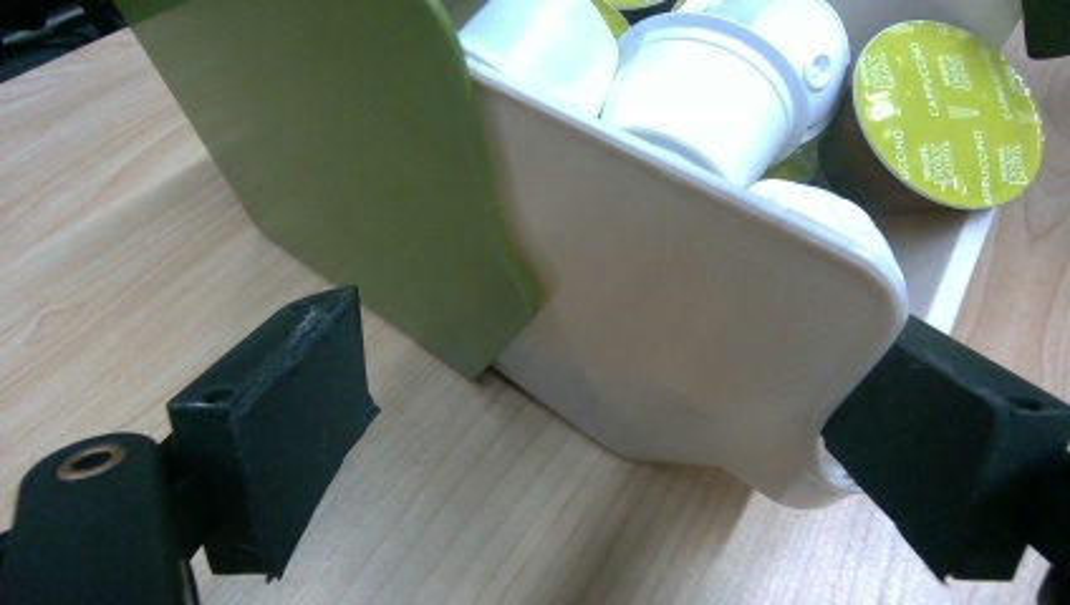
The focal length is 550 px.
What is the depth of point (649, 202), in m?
0.071
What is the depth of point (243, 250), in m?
0.221
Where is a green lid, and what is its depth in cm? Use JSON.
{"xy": [950, 119], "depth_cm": 12.6}
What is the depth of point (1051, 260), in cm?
20.4
